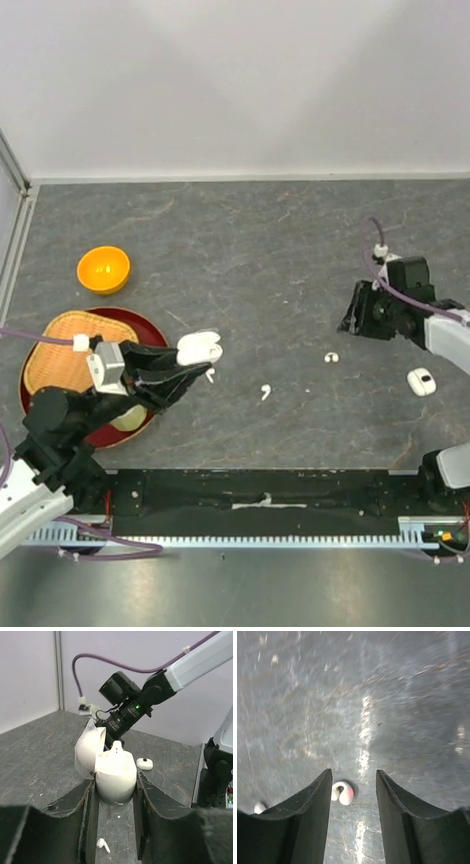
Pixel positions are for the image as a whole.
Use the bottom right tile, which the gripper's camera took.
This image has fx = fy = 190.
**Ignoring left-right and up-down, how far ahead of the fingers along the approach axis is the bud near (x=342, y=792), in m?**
About 0.013 meters, forward only.

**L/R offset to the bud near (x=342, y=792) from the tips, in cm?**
Best guess: 1.3 centimeters to the left.

